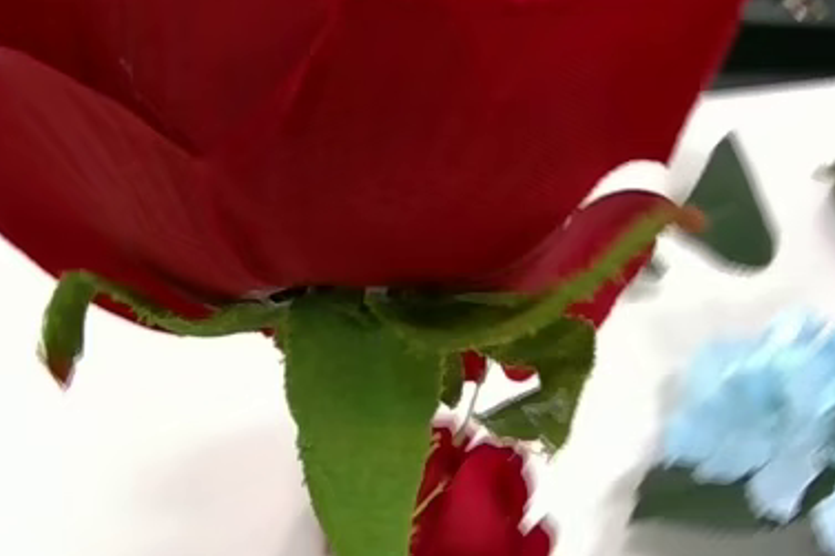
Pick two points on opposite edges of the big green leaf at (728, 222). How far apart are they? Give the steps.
Real size: about 7.2 cm
Endpoints: (706, 164), (746, 267)
Size in the image = sqrt((746 - 706)^2 + (267 - 164)^2) = 110 px
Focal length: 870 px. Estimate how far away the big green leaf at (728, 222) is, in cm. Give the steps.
Distance from the camera = focal length * real size / size in the image = 870 * 7.2 / 110 = 56.9 cm
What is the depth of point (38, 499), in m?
0.314
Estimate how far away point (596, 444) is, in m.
0.423
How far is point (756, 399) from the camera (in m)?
0.391
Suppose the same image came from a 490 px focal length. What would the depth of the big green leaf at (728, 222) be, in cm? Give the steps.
Distance from the camera = focal length * real size / size in the image = 490 * 7.2 / 110 = 32.1 cm
